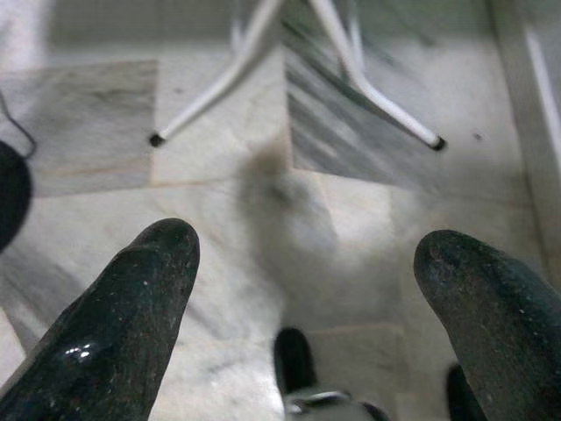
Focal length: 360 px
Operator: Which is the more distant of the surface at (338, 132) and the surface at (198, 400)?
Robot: surface at (338, 132)
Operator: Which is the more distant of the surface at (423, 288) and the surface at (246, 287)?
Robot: surface at (246, 287)
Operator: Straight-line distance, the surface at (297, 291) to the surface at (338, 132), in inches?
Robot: 13.4
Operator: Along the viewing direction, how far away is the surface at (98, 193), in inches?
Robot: 27.9
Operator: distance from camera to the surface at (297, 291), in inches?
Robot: 26.3
